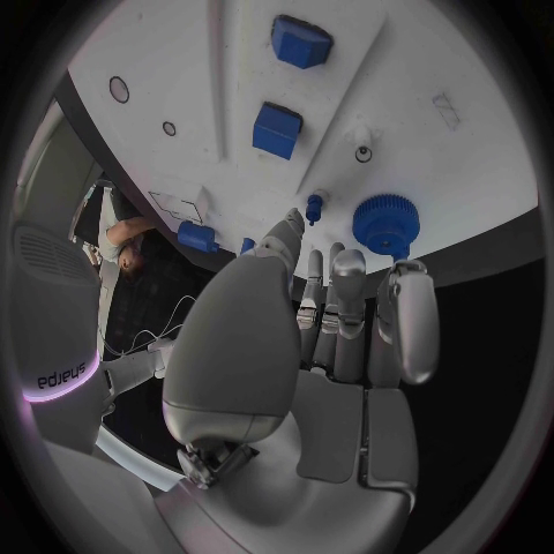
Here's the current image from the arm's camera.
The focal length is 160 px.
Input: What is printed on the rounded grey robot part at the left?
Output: The word "sharpa" is printed on it, appearing upside down.
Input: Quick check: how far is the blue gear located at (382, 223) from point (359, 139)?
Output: Around 5.6 cm.
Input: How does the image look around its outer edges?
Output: Dark, with a rounded fisheye border
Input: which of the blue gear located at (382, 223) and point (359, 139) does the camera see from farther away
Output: The blue gear located at (382, 223).
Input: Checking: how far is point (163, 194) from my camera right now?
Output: Around 13.3 cm.
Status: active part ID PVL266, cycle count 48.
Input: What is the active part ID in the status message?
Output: The active part ID is PVL266.
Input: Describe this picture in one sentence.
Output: A grey robotic hand reaches toward a white surface holding several blue parts, with a person visible in the background.
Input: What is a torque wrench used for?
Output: Tightening fasteners to a set torque
